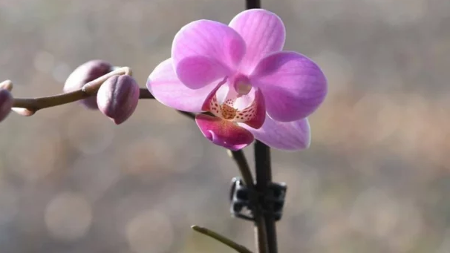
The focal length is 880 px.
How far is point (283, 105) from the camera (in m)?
0.313
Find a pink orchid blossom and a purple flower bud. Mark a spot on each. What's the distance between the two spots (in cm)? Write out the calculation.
Pink orchid blossom: at (240, 81), depth ≈ 32.5 cm
Purple flower bud: at (87, 77), depth ≈ 34.1 cm
Gap in the image plane ≈ 5.8 cm
Depth gap = 34.1 - 32.5 = 1.6 cm
Total distance = √(gap in the image plane² + depth gap²) = √(5.8² + 1.6²) = 6.0 cm
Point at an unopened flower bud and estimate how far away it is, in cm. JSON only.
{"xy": [118, 98], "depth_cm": 29.9}
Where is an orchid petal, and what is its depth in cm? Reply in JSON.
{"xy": [289, 85], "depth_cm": 30.9}
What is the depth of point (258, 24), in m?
0.310
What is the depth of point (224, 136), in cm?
30.4
